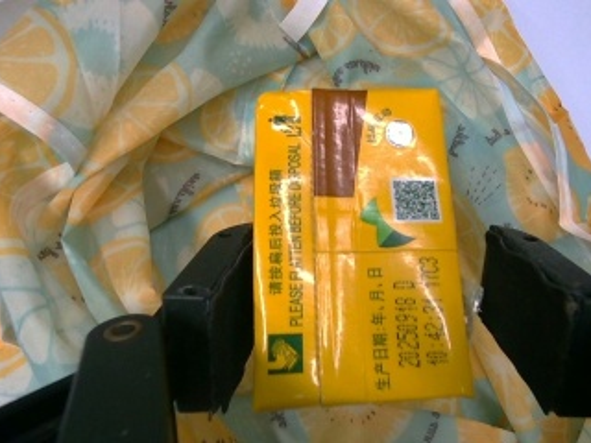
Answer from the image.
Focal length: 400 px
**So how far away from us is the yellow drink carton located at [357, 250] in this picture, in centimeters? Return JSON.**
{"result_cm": 8}

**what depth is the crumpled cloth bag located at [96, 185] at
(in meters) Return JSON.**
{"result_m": 0.14}

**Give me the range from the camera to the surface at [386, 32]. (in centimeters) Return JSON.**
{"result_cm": 18}

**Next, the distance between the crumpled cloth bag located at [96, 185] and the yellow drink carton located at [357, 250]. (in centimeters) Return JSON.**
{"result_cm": 10}

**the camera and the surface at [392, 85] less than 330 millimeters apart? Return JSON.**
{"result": true}

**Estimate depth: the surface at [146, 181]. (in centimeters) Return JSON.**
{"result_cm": 17}

